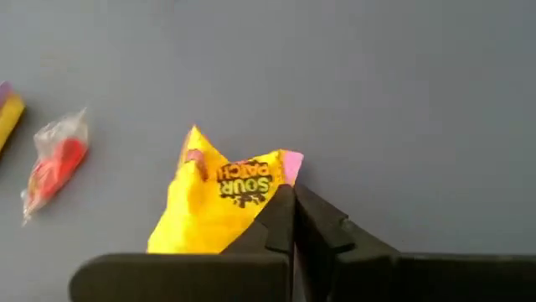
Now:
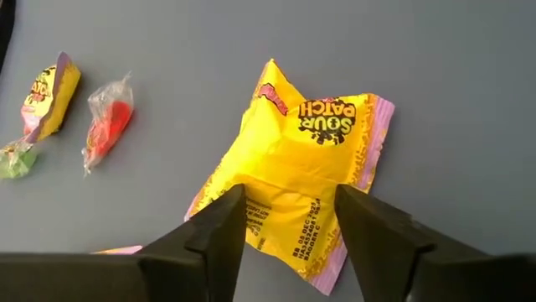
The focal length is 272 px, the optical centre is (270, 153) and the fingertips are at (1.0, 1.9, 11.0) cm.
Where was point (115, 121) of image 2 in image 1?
[66, 160]
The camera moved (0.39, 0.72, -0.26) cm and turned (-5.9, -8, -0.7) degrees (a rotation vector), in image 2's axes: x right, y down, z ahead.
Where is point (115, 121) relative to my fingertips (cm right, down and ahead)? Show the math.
Same point in image 1: (66, 160)
Lens distortion: small
Corrected for the turn = (66, 160) rotated by (5.9, 8, 0.7) degrees = (120, 130)
Parallax in y = 130 - 121 = 9 px, too small to triangulate
Estimated depth ≈ 18.6 cm
Right of the camera = (x - centre x) · depth / focal length = (115 - 270) · 18.6 / 272 = -10.6 cm
Down from the camera = (y - centre y) · depth / focal length = (121 - 153) · 18.6 / 272 = -2.2 cm
Offset = (right, down, depth) - fingertips = (-10.6, -2.2, 18.6) - (1.0, 1.9, 11.0) = (-11.6, -4.1, 7.6) cm
Between the fingers? no
